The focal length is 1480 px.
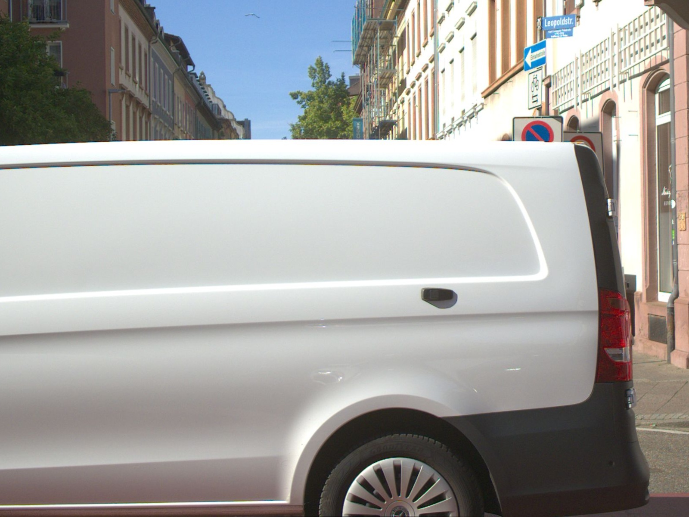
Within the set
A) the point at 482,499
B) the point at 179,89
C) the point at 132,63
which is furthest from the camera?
the point at 179,89

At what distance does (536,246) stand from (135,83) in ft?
178

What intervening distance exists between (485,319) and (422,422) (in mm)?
478

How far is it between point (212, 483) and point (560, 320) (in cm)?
155

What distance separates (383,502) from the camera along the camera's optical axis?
19.6 ft

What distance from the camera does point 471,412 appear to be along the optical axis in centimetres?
584

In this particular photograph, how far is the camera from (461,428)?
6149 mm

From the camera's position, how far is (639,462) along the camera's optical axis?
228 inches

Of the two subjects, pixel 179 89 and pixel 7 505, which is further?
pixel 179 89

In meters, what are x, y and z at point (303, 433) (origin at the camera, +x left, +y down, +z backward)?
(0.17, 0.71, -5.99)

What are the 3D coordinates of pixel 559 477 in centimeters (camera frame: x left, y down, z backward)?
(-88, 89, -606)

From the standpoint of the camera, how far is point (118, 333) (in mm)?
6034

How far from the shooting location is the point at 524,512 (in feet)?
19.2

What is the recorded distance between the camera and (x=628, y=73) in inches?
785

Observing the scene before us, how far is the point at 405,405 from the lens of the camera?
589 cm

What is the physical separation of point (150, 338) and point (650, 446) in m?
2.04

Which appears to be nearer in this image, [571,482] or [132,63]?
[571,482]

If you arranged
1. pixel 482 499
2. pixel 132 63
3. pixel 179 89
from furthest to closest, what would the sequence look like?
pixel 179 89, pixel 132 63, pixel 482 499

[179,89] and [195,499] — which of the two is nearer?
[195,499]

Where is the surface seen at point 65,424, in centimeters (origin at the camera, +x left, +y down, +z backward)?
(114, 68, -606)

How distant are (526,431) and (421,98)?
5370cm

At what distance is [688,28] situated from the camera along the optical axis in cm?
1688

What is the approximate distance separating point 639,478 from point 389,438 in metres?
0.99
